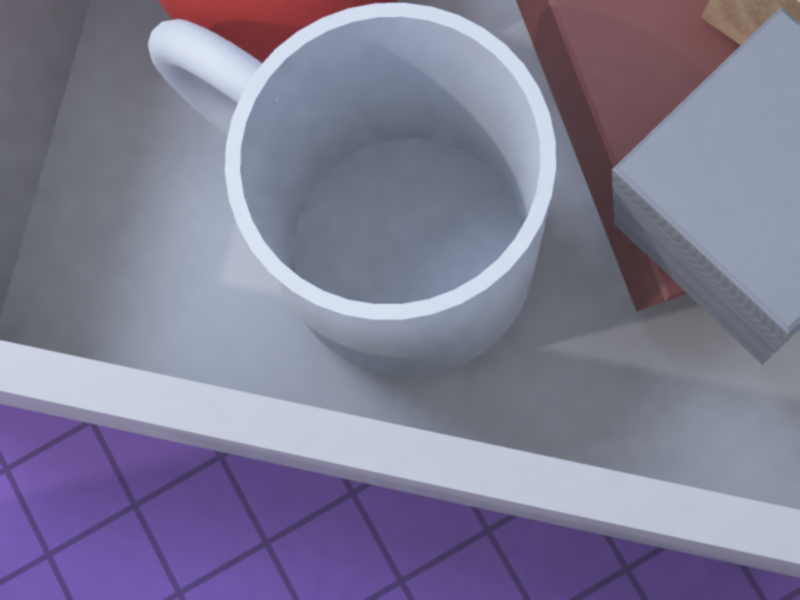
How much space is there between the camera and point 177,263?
0.315 meters

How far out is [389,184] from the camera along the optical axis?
312 millimetres

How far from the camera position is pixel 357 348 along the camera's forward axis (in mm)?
272

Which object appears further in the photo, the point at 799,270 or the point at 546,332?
the point at 546,332

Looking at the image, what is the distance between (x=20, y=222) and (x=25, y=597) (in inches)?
3.80

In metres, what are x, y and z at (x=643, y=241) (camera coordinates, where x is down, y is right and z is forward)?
(-0.013, 0.053, 0.261)

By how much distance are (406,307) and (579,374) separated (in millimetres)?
87

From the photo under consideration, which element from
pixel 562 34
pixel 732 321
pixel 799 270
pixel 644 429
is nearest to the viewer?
pixel 799 270

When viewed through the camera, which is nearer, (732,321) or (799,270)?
(799,270)

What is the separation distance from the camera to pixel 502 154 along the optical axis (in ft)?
0.948

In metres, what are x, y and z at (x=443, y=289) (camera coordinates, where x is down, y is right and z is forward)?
(-0.003, 0.011, 0.305)

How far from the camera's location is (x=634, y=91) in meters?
0.271

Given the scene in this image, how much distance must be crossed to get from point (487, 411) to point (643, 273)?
5.5 cm

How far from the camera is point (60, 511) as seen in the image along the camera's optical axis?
1.005ft

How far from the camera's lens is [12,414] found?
0.312 m

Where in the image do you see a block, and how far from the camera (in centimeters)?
(728,190), 22.5 centimeters

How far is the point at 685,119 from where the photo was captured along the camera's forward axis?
0.229m

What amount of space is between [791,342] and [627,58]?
8.6cm
